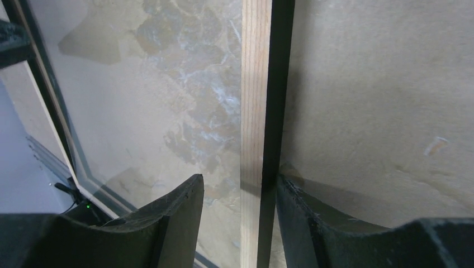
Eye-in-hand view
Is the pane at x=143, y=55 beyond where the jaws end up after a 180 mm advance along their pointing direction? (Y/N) N
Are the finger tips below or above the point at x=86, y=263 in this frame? above
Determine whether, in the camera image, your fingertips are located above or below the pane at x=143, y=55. below
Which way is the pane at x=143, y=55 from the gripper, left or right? left
